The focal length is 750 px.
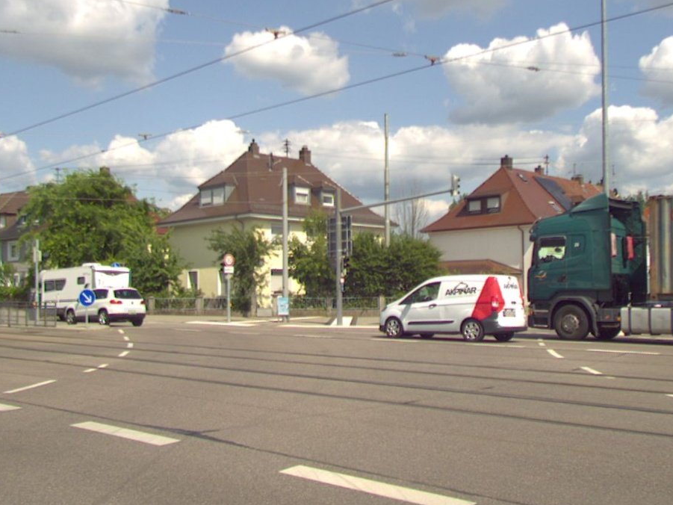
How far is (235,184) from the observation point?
50214 millimetres

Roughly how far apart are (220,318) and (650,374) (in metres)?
33.7

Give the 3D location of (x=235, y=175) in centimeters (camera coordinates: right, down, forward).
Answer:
(-698, -515, 5134)

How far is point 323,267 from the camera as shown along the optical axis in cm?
4321

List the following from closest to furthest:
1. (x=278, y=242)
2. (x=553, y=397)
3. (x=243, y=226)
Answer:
1. (x=553, y=397)
2. (x=278, y=242)
3. (x=243, y=226)

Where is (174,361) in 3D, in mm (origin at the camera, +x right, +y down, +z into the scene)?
(-3473, 2254, 15831)

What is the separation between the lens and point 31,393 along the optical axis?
10.2m

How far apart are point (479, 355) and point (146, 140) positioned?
991 cm

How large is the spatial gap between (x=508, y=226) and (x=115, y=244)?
90.8 feet

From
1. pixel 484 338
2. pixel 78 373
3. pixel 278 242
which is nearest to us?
pixel 78 373

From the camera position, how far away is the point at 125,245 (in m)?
50.4

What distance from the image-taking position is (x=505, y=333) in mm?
18147

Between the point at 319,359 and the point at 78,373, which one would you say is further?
the point at 319,359

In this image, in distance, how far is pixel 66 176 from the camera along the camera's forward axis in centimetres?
5055

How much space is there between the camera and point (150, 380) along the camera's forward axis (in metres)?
12.3

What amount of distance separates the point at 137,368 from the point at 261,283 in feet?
104

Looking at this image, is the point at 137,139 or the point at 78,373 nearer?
the point at 78,373

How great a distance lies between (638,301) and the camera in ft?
63.1

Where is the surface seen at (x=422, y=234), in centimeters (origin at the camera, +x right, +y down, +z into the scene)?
(569, -113, 4981)

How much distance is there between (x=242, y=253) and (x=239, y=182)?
873 centimetres

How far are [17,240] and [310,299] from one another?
32281 mm

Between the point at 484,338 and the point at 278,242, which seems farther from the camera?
the point at 278,242

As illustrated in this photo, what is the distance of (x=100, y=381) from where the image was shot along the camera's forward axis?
12.0 metres
